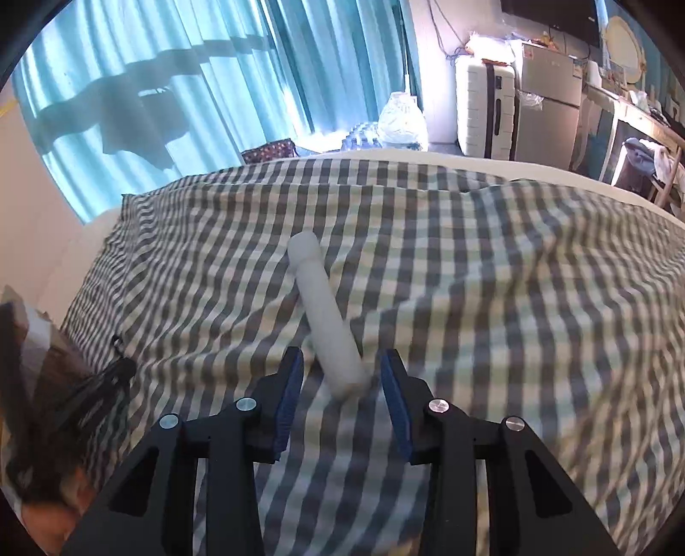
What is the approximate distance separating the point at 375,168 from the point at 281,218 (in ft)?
0.33

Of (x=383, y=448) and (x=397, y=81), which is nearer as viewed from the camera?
(x=383, y=448)

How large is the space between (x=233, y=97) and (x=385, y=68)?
0.98m

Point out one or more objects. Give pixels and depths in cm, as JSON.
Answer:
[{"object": "white foam cylinder", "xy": [327, 321], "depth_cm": 15.3}]

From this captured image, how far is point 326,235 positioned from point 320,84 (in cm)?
188.2

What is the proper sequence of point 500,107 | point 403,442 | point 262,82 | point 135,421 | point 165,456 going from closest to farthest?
point 165,456, point 403,442, point 135,421, point 500,107, point 262,82

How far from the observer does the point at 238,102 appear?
1.15 meters

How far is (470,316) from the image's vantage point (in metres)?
0.14

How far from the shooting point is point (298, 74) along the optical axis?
139.2 centimetres

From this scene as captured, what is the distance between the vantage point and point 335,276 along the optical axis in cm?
18.0

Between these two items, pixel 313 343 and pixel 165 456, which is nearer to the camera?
pixel 165 456

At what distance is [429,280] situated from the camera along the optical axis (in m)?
0.17

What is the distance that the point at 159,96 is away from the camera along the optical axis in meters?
0.64

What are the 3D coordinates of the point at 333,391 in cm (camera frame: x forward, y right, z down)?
(13.5, -0.5, 5.7)

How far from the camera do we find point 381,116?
115.5 centimetres

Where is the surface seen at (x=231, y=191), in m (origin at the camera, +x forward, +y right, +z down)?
(0.234, -0.111, -0.094)

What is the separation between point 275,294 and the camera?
0.598 ft

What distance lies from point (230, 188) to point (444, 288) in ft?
0.71
